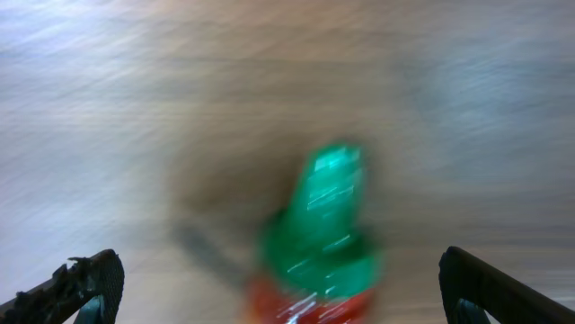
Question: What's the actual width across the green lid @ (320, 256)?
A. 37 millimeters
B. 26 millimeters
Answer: A

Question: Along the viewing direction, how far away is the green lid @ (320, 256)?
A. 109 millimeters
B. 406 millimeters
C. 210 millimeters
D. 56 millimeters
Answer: A

